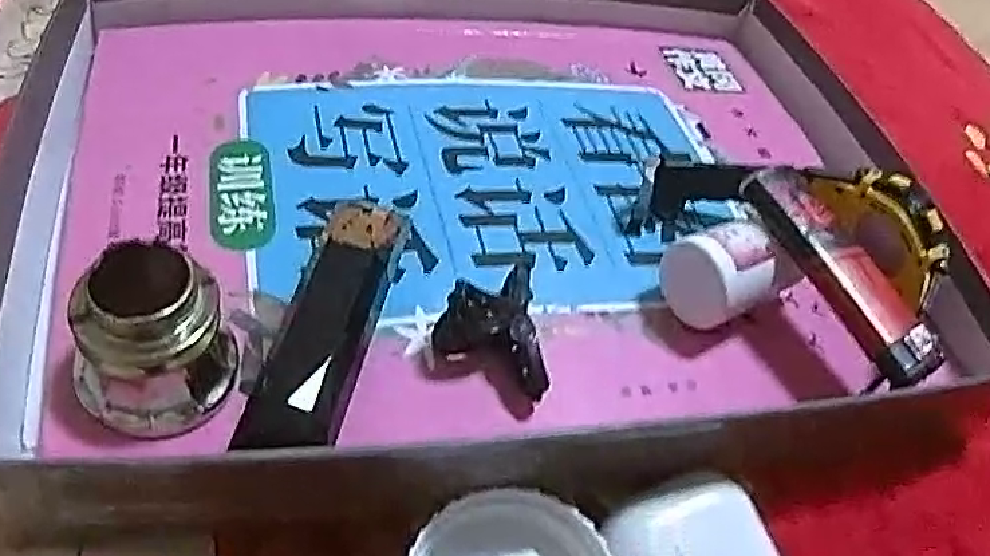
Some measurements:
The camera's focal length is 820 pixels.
- Horizontal direction for moving the small black clip at 490,338 to the small white bottle at 712,271? (left/right)
- Right
- In the wrist camera image, which vertical direction is the brass threaded metal fitting at 149,344 from the shallow grey cardboard tray at 22,237? Reply with down or up.
- Down
- Does the small white bottle at 712,271 have a width smaller than 6cm?
- Yep
- Going by the image alone, is the long black glossy bar at 316,358 on the right or the left of the small white bottle at 712,271?
- Left
- relative to the shallow grey cardboard tray at 22,237, is the small black clip at 490,338 left or right in the picture?
- Right
- in the frame, does the brass threaded metal fitting at 149,344 sit left or right of the long black glossy bar at 316,358?
- Left
- Up or down: where is the small black clip at 490,338 in the image relative to the shallow grey cardboard tray at 22,237?
- Down
